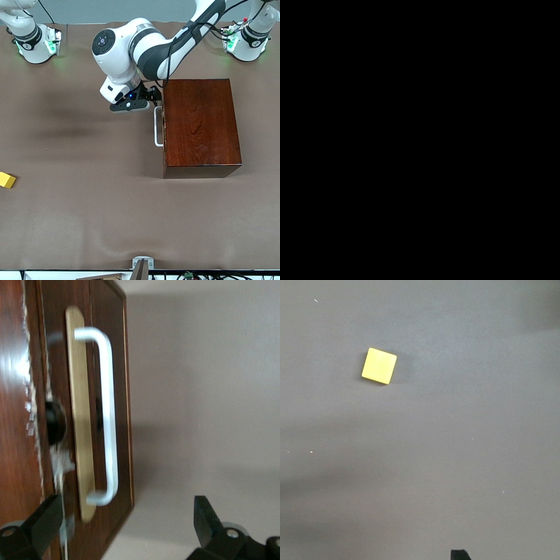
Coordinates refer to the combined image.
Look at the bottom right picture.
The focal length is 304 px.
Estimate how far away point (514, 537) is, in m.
0.633
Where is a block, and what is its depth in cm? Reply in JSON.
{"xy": [379, 365], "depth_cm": 51.3}
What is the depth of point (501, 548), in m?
0.639
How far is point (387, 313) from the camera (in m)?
0.537
